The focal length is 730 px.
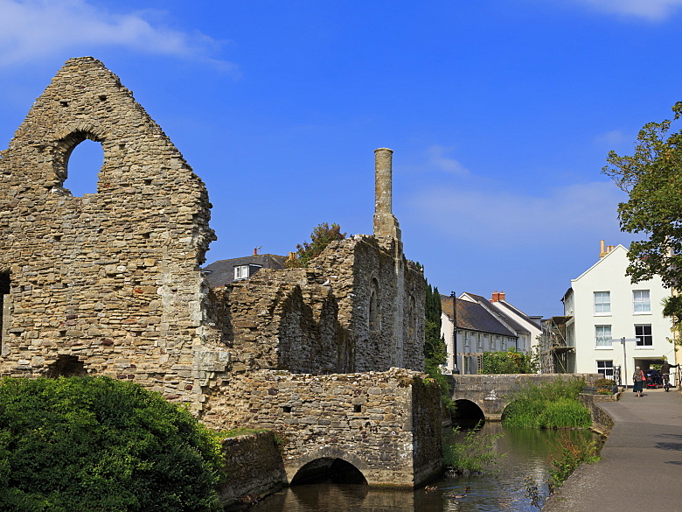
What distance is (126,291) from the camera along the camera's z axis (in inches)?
616

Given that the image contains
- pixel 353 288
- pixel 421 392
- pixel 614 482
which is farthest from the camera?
pixel 353 288

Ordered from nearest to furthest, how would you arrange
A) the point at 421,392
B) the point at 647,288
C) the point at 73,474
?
1. the point at 73,474
2. the point at 421,392
3. the point at 647,288

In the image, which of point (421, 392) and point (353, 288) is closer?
point (421, 392)

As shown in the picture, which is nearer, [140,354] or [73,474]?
[73,474]

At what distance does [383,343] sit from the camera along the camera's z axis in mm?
26216

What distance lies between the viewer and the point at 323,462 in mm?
16707

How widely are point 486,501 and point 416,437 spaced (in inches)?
67.2

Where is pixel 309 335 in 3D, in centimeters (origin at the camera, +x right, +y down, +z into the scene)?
(-80, 199, 1824)

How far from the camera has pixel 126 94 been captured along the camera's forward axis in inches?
647

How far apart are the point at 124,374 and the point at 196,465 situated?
6729mm

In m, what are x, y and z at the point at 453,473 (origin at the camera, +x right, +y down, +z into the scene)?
(2.43, 4.70, 15.80)

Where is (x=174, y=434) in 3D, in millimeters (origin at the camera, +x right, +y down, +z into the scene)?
(-2103, 2254, 9225)

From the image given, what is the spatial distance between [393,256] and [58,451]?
21.5 m

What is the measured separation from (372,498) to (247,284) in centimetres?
688

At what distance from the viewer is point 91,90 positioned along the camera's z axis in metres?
16.6

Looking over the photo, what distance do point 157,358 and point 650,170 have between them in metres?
11.4

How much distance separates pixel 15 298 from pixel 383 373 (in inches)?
334

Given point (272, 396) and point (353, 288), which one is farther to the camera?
point (353, 288)

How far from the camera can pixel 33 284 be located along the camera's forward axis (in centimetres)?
1625

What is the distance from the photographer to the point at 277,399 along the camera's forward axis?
14.4 metres

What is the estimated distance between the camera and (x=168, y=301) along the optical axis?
15.4 m

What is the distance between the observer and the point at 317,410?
14.2 meters
